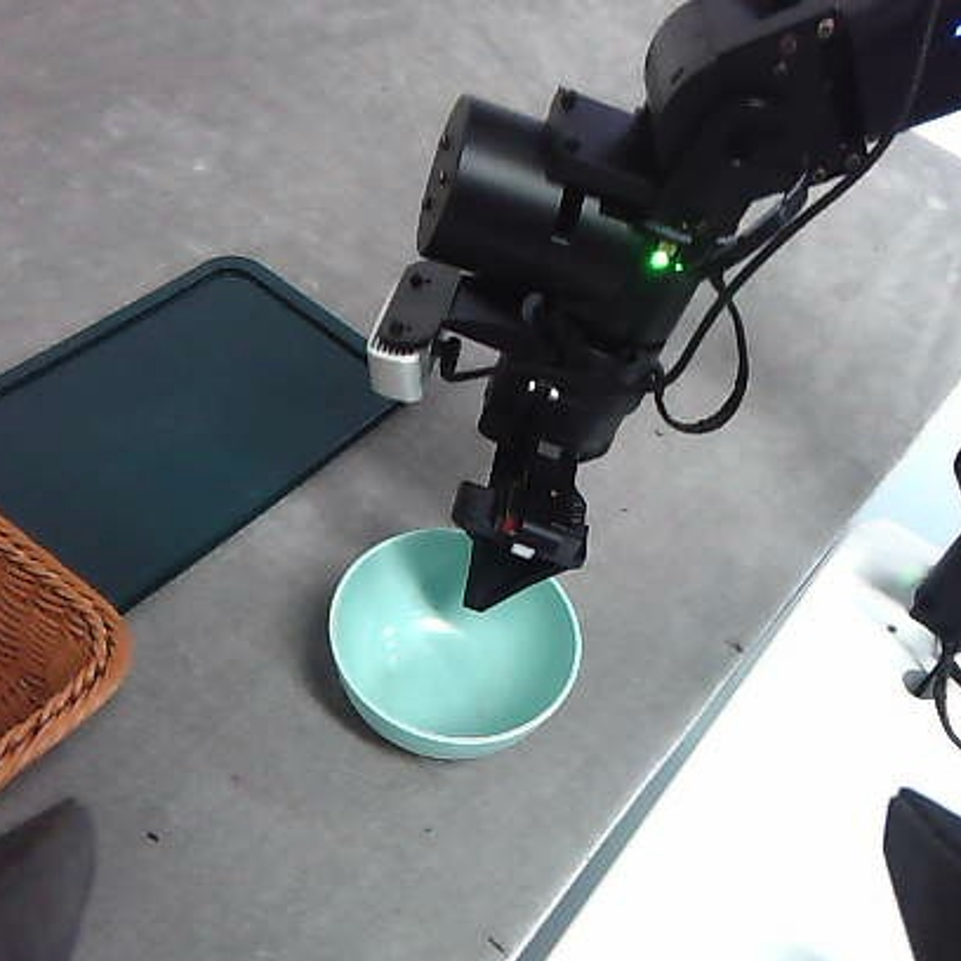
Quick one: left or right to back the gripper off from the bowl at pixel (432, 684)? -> right
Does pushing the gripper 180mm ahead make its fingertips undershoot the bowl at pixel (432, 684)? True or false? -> True.
